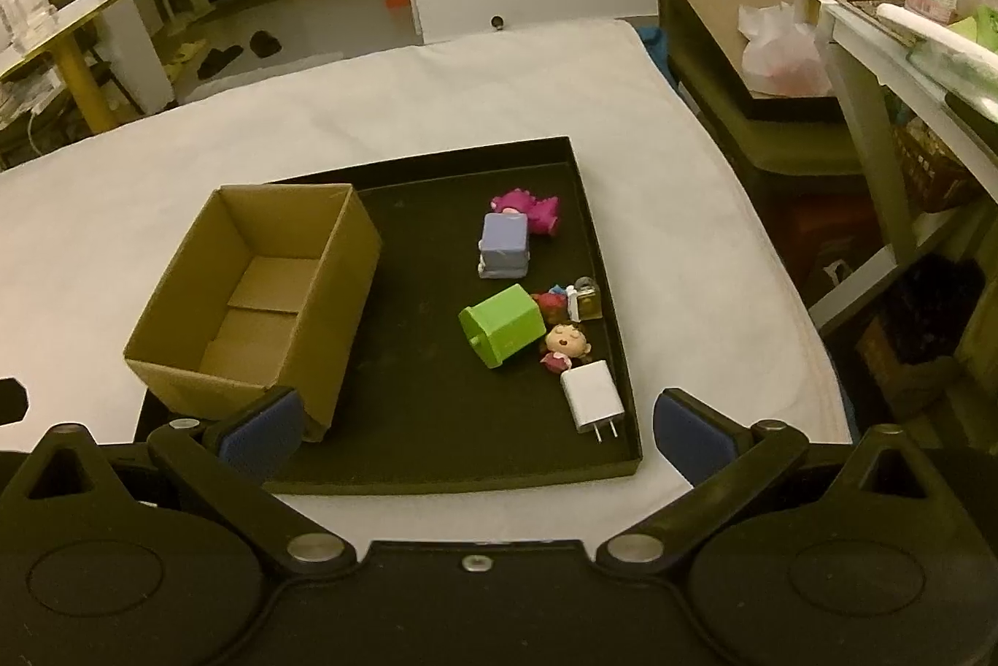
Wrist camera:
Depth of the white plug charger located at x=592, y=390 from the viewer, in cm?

37.4 cm.

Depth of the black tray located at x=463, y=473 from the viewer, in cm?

35.6 cm.

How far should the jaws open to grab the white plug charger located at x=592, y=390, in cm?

3.6 cm.

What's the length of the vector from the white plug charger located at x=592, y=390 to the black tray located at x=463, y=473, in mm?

107 mm.

